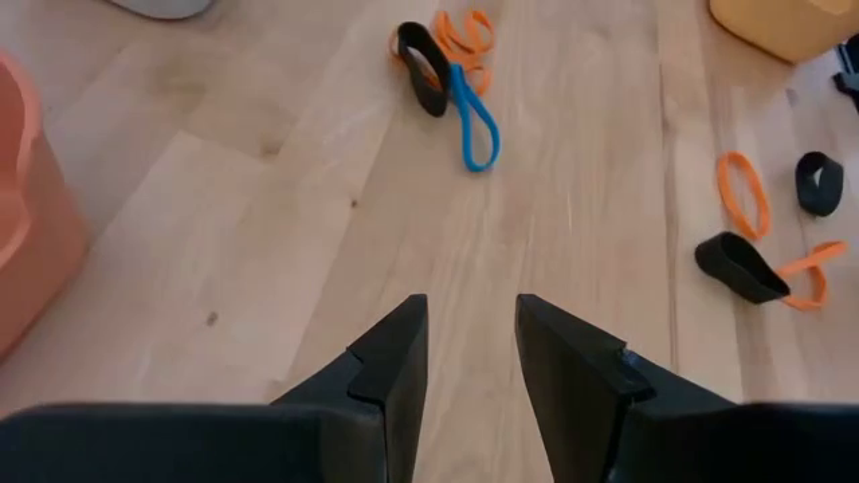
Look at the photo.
(1) How much space is there between your fingertips and the orange basket at column 43, row 232, in inches?
Solution: 5.3 inches
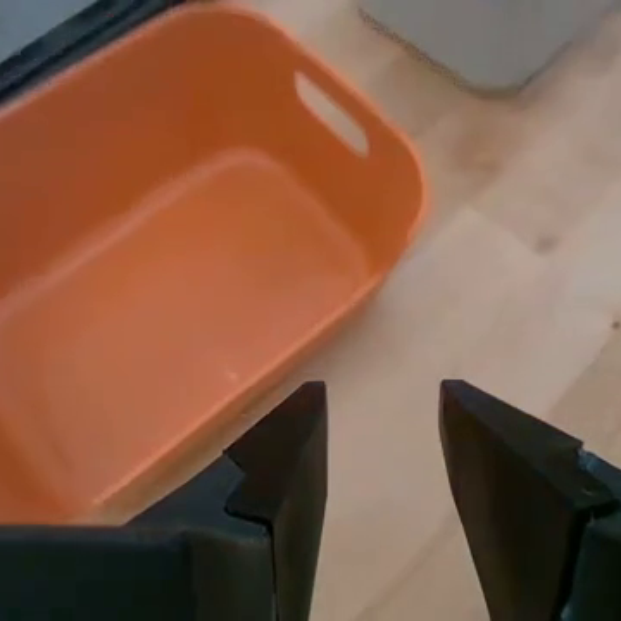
(2) How much space is there between your fingertips and the orange basket at column 66, row 287, in inches?
Solution: 8.4 inches
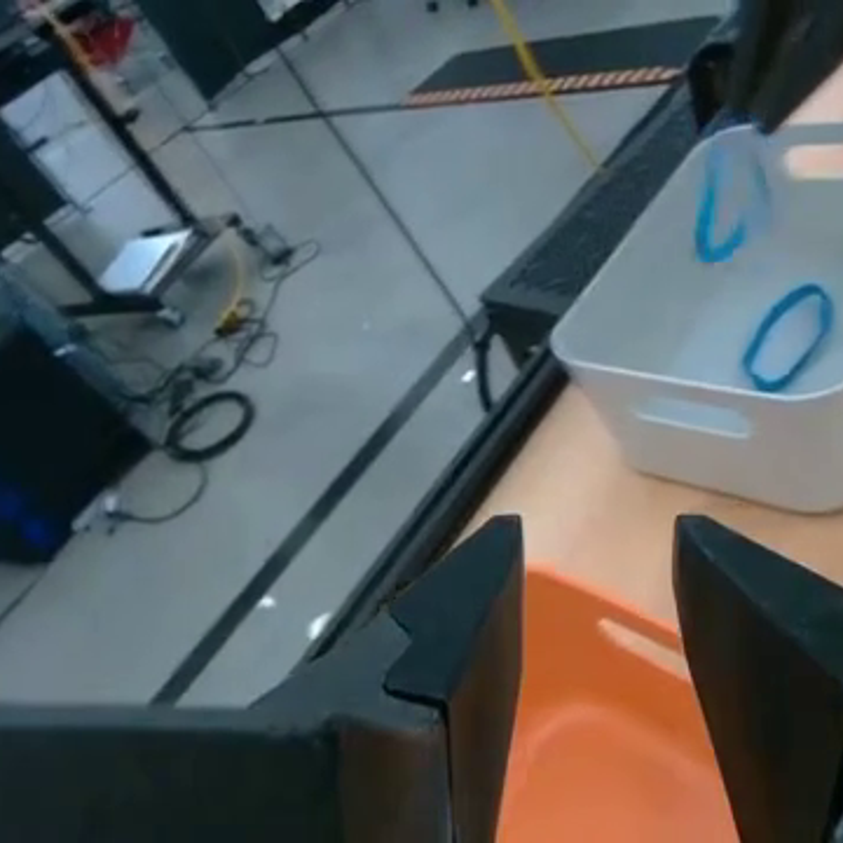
(3) How much space is there between your fingertips and the orange basket at column 612, row 771, in inches?
Solution: 8.1 inches
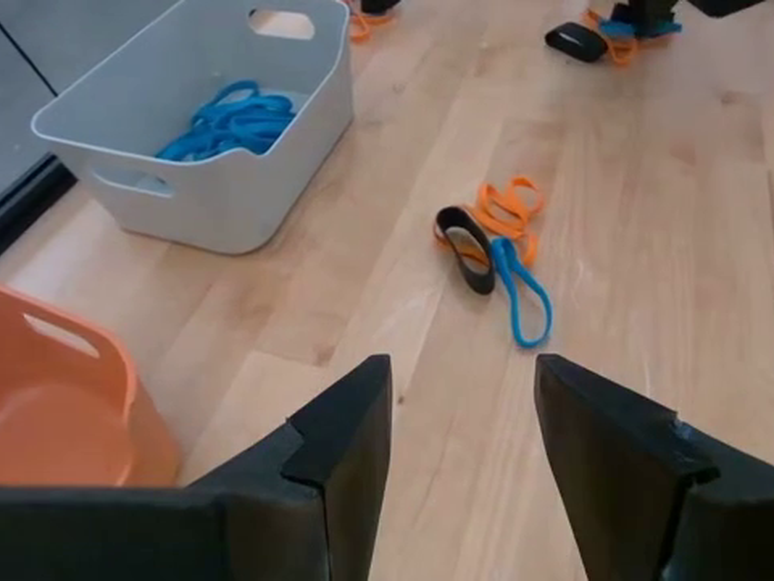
(4) How much space is there between your fingertips and the orange basket at column 26, row 412, in inches?
Solution: 11.0 inches
